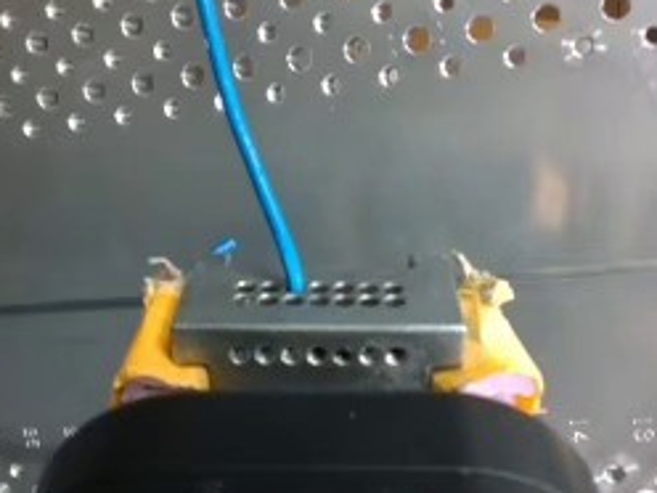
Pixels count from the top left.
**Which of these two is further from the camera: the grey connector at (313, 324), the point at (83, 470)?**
My answer is the grey connector at (313, 324).

